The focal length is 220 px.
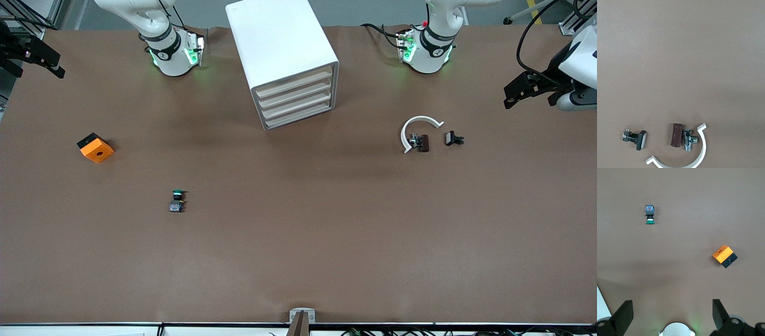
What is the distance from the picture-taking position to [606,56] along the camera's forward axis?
1.953ft

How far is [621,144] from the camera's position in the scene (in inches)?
24.47

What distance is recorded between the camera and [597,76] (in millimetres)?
600

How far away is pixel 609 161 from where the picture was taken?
0.626 metres

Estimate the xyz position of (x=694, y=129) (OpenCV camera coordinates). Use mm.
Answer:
(37, 129, 625)

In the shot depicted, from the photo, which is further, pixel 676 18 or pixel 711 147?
pixel 711 147

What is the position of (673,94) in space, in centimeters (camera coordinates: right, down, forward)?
(-2.1, 3.0, 61.3)

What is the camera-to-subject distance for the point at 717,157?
63.6 centimetres

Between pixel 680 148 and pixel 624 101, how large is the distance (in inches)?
8.14

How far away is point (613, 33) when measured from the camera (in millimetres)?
591

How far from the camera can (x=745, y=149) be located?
637 millimetres

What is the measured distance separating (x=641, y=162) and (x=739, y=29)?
45.5 cm

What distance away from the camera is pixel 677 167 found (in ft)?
2.083

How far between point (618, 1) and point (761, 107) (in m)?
0.476

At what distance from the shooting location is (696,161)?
0.620 m

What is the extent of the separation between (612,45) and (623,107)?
17.4 centimetres

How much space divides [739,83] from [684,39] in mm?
188

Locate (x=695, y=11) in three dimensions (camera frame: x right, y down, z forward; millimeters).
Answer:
(36, -186, 594)

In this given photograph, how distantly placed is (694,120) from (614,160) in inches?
10.34
